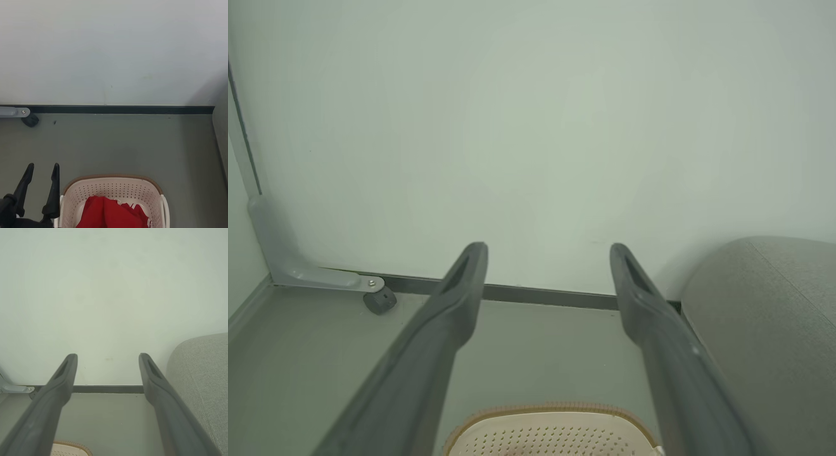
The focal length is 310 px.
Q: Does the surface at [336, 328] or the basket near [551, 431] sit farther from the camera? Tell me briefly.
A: That's the surface at [336, 328].
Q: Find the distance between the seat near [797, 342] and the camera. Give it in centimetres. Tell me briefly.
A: Estimated at 44.2 cm.
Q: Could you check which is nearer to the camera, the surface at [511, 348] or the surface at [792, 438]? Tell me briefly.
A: The surface at [792, 438], by the look of it.
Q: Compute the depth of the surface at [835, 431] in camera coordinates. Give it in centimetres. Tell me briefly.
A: Somewhere near 36.2 cm.
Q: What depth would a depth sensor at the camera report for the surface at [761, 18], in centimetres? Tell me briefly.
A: About 46.0 cm.
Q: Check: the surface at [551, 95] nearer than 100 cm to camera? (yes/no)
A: Yes.
